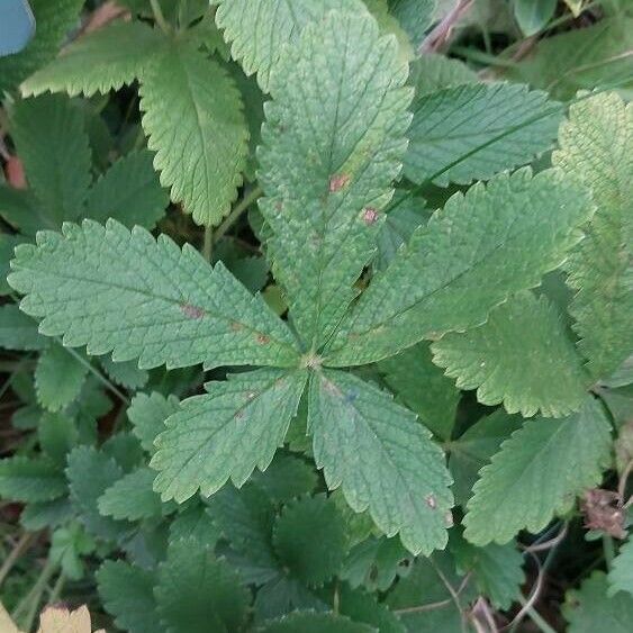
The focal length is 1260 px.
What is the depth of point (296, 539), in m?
0.275
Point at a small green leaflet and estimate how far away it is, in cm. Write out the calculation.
Location: (329, 164)
Endpoints: (309, 346), (346, 12)
Size in the image = sqrt((346 - 309)^2 + (346 - 12)^2) = 336 px
Physical size: about 6.3 cm
Depth = focal length * physical size / size in the image = 1260 * 6.3 / 336 = 23.6 cm
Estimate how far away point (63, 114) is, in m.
0.290
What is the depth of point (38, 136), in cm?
29.0
